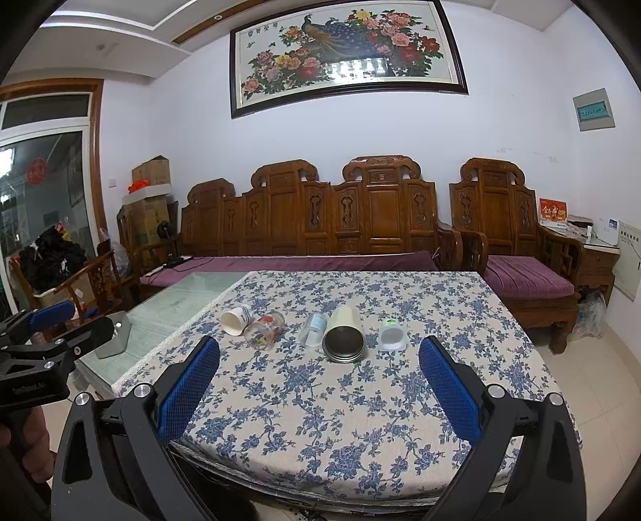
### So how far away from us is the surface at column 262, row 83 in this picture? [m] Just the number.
1.5

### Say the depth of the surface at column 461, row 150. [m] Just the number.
1.3

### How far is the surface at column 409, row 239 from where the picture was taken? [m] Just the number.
1.5

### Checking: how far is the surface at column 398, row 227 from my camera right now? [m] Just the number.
1.5

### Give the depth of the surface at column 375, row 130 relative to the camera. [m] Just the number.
1.4

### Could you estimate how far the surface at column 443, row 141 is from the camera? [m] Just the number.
1.3

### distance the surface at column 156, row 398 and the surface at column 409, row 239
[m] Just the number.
1.6

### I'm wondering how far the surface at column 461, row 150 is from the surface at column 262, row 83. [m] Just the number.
1.6

